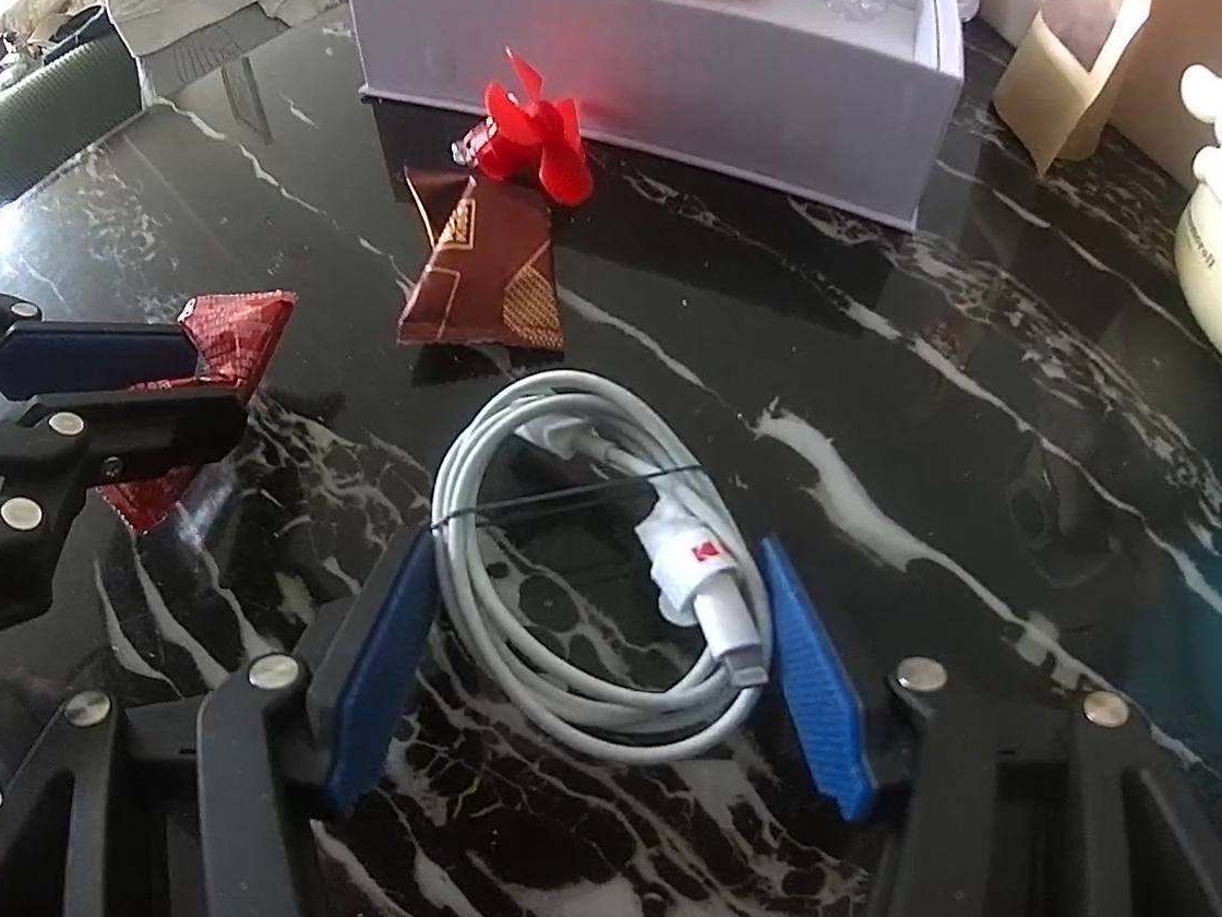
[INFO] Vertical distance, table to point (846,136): 2.7 cm
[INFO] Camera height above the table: 13.6 cm
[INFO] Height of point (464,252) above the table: 1.5 cm
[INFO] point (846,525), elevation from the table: 0.0 cm
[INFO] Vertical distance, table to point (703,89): 3.1 cm
